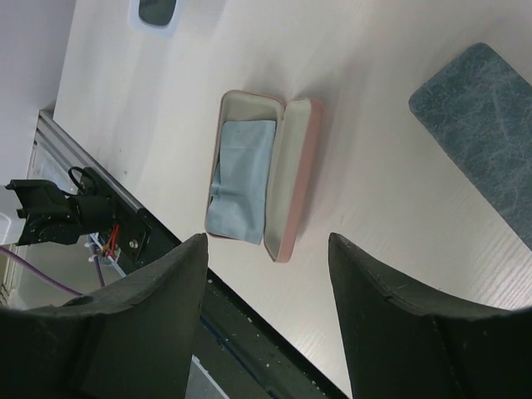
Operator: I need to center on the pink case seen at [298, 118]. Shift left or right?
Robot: Right
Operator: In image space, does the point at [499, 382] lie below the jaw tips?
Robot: Yes
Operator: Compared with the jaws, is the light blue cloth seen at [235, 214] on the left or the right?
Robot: Left
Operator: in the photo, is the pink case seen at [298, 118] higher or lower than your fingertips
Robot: Higher
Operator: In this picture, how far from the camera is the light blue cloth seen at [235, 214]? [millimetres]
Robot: ~368 mm
